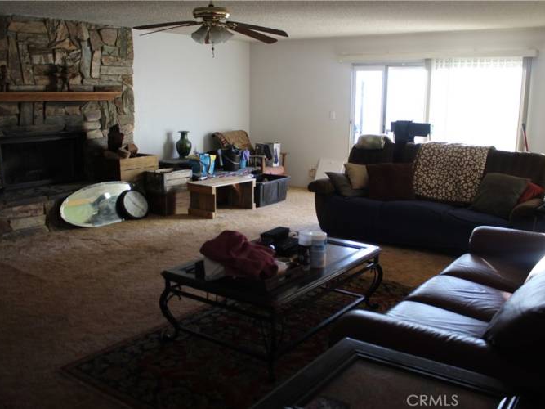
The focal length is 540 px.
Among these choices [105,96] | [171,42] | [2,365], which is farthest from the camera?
[171,42]

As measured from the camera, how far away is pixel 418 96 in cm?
696

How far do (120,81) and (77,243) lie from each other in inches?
82.4

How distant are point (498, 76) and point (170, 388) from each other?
5512 mm

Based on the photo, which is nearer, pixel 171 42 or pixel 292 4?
pixel 292 4

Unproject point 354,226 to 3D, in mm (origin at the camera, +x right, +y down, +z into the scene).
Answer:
(734, 202, 4874)

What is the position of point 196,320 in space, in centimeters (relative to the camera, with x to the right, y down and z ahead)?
(-45, 68, 317)

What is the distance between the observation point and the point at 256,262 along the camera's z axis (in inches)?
103

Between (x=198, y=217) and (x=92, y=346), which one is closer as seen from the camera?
(x=92, y=346)

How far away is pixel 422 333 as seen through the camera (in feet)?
6.32

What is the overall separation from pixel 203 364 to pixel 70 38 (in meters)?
4.09

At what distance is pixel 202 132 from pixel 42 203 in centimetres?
284

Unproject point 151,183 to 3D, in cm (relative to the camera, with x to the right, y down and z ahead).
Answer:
(-133, -23, 591)

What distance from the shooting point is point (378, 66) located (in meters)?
7.17

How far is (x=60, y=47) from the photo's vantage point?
5.36m

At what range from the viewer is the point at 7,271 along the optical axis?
13.2 ft

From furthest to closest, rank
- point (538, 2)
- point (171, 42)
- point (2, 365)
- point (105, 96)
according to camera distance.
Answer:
1. point (171, 42)
2. point (105, 96)
3. point (538, 2)
4. point (2, 365)

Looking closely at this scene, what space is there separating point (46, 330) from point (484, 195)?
136 inches

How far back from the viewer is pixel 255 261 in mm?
2616

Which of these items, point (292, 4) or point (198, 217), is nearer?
point (292, 4)

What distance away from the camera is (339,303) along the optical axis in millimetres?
3481

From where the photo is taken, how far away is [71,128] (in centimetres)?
558

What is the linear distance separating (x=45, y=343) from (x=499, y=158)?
152 inches
